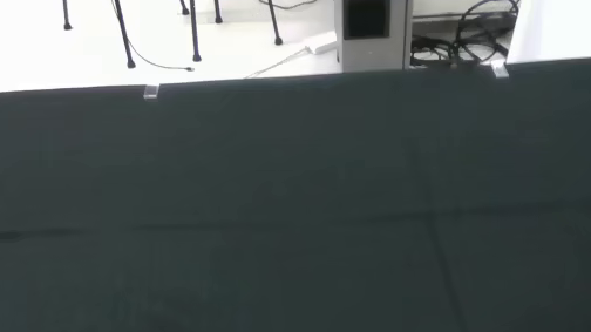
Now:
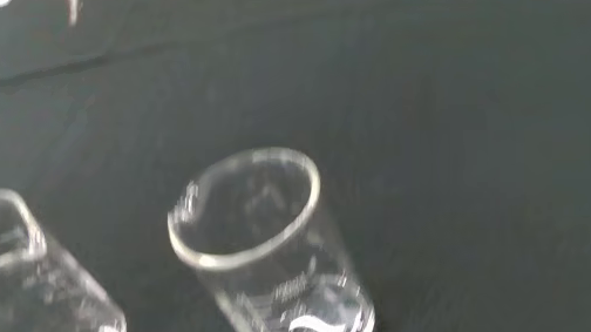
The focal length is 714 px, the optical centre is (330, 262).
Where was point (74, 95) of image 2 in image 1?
out of view
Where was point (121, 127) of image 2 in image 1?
[41, 301]
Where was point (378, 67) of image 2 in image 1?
[253, 278]
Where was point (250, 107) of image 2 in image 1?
[156, 297]
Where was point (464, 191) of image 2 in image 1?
out of view
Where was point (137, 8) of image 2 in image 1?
[39, 194]
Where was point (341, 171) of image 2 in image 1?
out of view
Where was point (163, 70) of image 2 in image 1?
[73, 255]
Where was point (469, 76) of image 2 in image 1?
[318, 295]
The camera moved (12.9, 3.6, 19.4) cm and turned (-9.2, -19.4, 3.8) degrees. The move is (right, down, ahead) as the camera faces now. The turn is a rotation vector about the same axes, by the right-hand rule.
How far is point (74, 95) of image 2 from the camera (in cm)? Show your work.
Match in image 1: out of view, so can't triangulate
Depth by eye ≈ 60.9 cm
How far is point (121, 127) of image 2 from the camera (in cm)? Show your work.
Match in image 1: (41, 301)
Lens distortion: small
Without the rotation = (41, 301) rotated by (9.2, 19.4, -3.8) degrees = (296, 196)
Disparity in x = 296 - 121 = 175 px
Pixels from centre = 296 - 330 = -34 px
Depth = (focal length · move right - pixels from centre · move ahead) / disparity = (714 · 12.9 - (-34) · 19.4) / 175 = (9210.6 - (-659.6)) / 175 = 9870.2 / 175 = 56.4 cm
